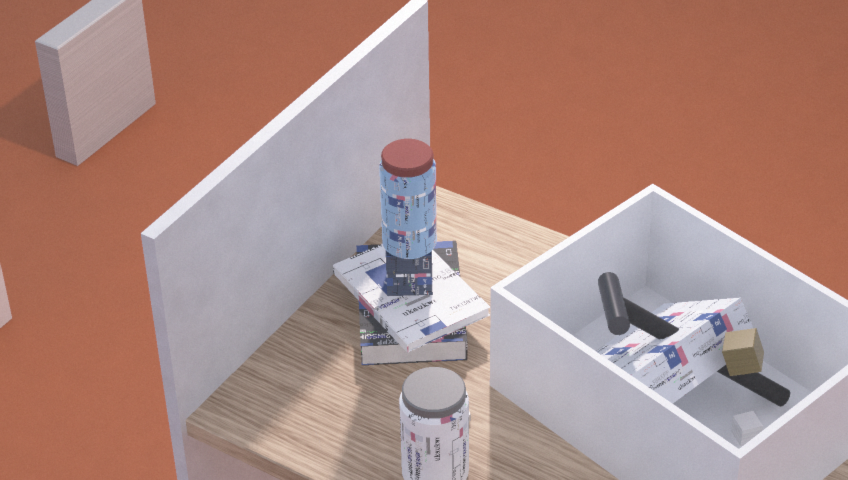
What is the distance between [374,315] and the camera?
8.074ft

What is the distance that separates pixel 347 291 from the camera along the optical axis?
2558mm

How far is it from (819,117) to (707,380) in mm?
1949

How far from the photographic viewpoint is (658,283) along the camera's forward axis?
2529 mm

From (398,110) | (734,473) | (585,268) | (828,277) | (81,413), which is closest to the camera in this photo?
(734,473)

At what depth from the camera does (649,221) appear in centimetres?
247.7

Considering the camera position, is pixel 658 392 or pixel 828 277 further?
pixel 828 277

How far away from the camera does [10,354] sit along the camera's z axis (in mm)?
3666

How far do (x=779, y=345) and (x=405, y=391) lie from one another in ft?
1.72

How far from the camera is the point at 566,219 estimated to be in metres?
3.96

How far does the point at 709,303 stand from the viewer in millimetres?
2361

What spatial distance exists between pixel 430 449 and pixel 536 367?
188mm

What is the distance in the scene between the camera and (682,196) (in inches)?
158.00

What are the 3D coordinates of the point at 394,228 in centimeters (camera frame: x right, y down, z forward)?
(-3.8, -1.5, 238.7)

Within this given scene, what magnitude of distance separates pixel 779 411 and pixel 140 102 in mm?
2247

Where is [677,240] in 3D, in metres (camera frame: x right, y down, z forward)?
(0.336, 0.001, 2.455)

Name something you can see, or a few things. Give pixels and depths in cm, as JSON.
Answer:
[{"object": "jar", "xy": [434, 425], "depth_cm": 218.3}, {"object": "hammer", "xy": [664, 329], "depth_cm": 230.1}]

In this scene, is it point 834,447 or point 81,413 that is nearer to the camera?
point 834,447
